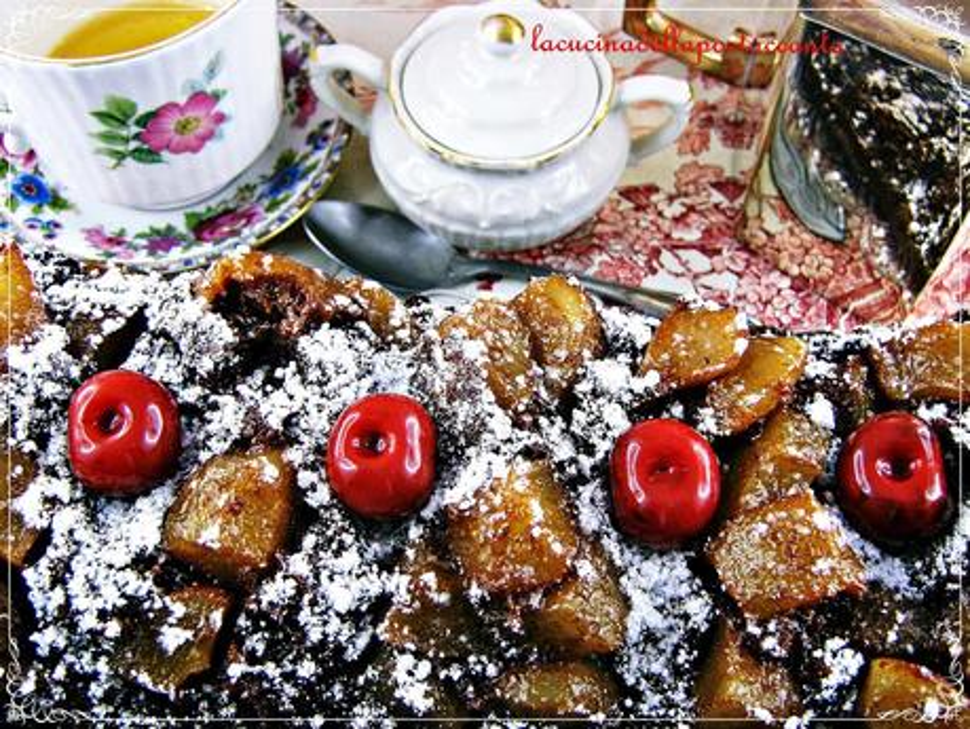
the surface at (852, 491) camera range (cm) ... 40.7
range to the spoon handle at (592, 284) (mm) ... 528
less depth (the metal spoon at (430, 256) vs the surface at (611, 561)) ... surface at (611, 561)
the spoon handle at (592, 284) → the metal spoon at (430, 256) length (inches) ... 1.8
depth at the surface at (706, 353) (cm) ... 41.6
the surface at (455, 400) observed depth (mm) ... 413
